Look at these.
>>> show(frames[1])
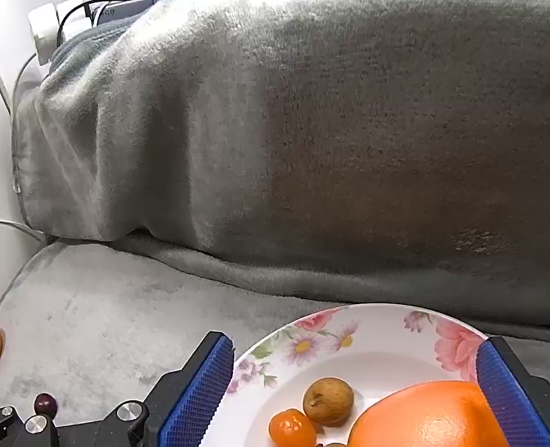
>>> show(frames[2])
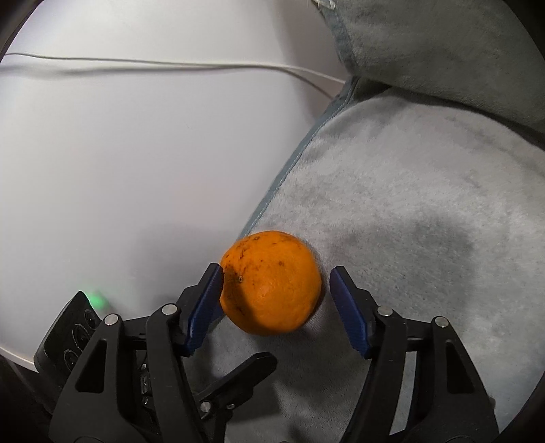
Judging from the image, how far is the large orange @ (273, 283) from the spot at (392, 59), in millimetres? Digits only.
165

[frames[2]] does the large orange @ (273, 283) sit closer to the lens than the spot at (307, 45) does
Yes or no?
Yes.

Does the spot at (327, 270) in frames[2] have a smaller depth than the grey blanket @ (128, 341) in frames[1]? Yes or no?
Yes.

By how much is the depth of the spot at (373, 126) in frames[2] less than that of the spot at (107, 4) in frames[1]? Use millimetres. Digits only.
128

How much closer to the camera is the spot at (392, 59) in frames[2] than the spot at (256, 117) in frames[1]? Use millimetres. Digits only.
69

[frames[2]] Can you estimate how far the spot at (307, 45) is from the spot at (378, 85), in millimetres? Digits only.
75

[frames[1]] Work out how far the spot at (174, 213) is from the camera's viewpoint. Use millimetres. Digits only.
294

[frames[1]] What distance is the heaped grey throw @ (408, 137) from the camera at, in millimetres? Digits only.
139

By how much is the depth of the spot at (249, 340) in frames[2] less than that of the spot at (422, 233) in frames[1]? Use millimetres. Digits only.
27

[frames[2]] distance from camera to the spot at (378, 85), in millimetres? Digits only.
140

